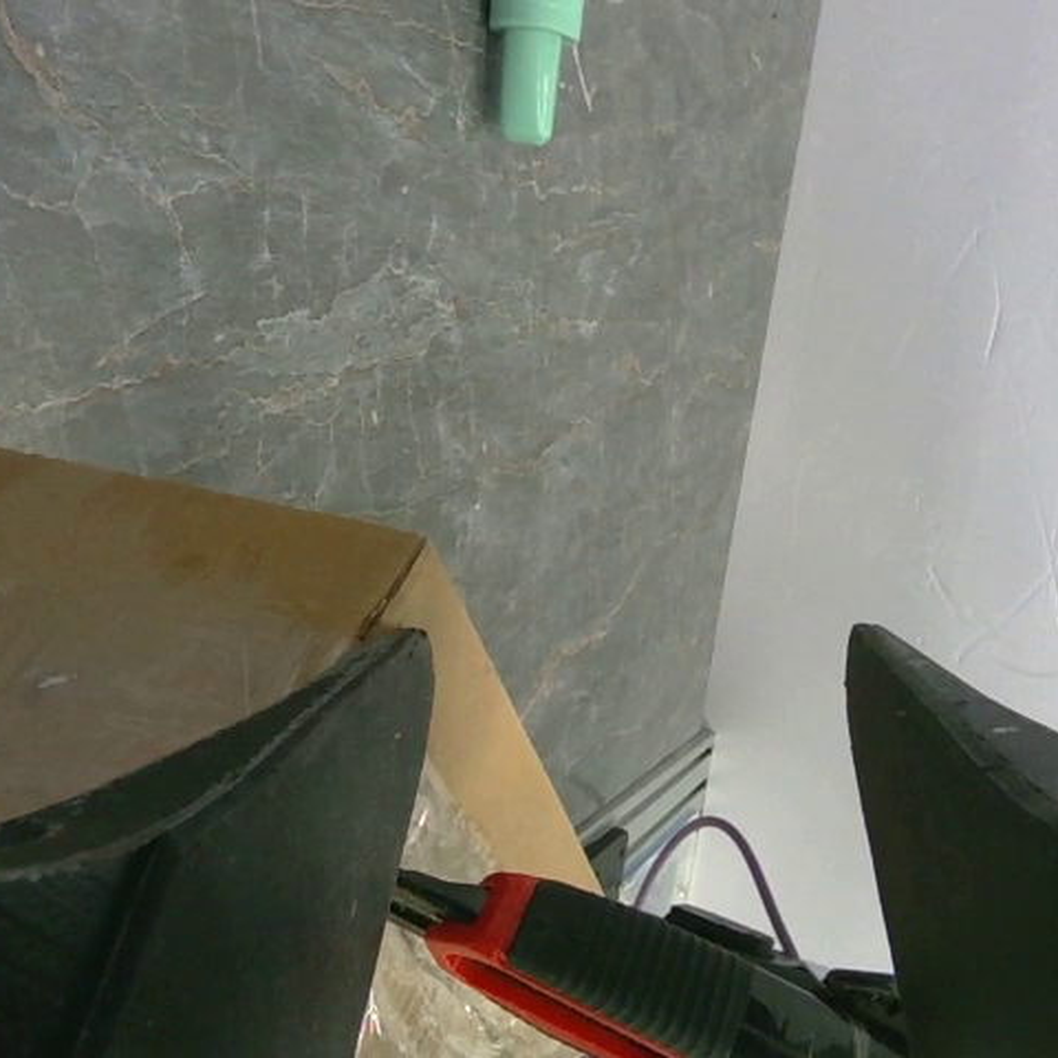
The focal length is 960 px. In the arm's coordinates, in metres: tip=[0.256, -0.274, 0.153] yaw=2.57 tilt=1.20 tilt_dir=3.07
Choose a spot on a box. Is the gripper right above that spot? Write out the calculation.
Box: at (62, 611)
Going straight down, the gripper lands at: (464, 614)
Gap right in the picture: about -0.034 m
Gap up in the picture: about 0.007 m
Picture right, in the arm's axes = (cos(yaw), sin(yaw)) = (cos(2.57), sin(2.57)) = (-0.841, 0.541)
Picture up, in the arm's axes = (-sin(yaw), cos(yaw)) = (-0.541, -0.841)
Move = gap right * picture right + gap up * picture up = -0.034 * (-0.841, 0.541) + 0.007 * (-0.541, -0.841) = (0.025, -0.024) m
New position = tip + move = (0.256, -0.274) + (0.025, -0.024) = (0.281, -0.298) m
Length of the move = sqrt(0.025^2 + (-0.024)^2) = 0.035 m
Lined up (within 0.02 m)? 0.035 >= 0.02, so no
